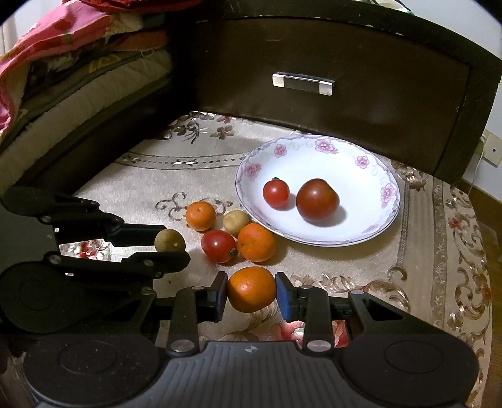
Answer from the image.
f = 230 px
Comparing the dark tomato at (317, 200) and the orange at (251, 287), the smaller distance from the camera belongs to the orange.
Measured across, the small red tomato at (218, 245) comes to 2.8 cm.
The dark tomato at (317, 200) has a width of 3.9 cm.
